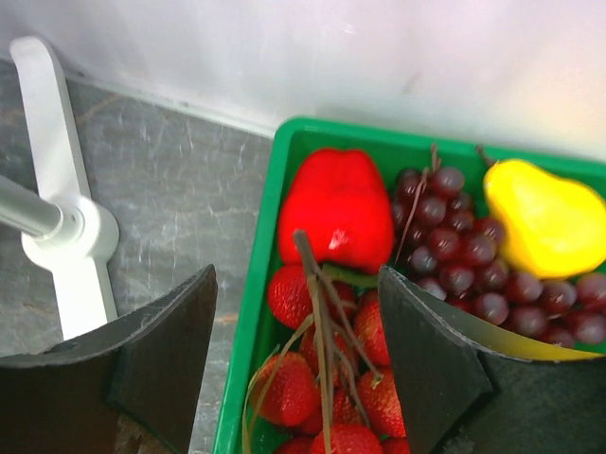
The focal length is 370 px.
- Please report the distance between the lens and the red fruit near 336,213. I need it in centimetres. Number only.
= 22.2
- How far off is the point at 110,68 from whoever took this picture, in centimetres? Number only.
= 32.6
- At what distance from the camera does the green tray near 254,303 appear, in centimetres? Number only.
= 21.3
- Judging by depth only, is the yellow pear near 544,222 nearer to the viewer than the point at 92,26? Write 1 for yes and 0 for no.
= 1
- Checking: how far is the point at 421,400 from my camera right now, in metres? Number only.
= 0.096
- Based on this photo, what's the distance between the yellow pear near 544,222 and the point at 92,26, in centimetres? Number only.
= 35.8
